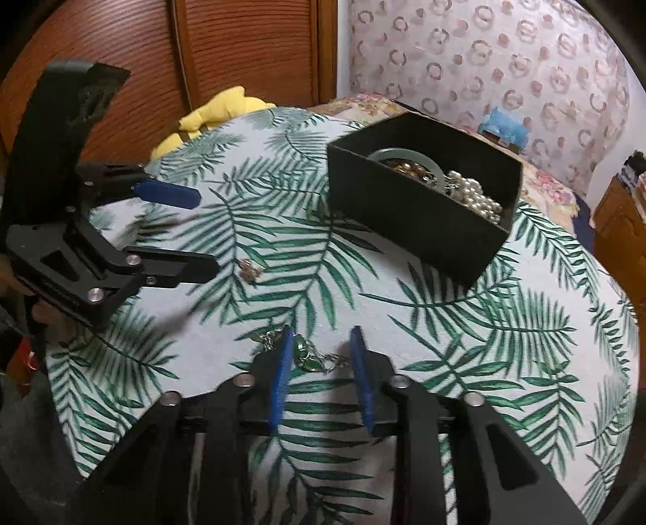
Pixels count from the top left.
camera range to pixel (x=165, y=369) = 12.4 centimeters
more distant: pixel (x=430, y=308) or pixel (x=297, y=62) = pixel (x=297, y=62)
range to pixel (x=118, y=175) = 13.5 centimeters
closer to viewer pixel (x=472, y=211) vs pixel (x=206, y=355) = pixel (x=472, y=211)
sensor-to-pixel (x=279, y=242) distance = 17.9 centimeters
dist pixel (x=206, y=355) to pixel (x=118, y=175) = 15.4 centimeters
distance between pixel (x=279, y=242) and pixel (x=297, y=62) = 123.6 centimeters
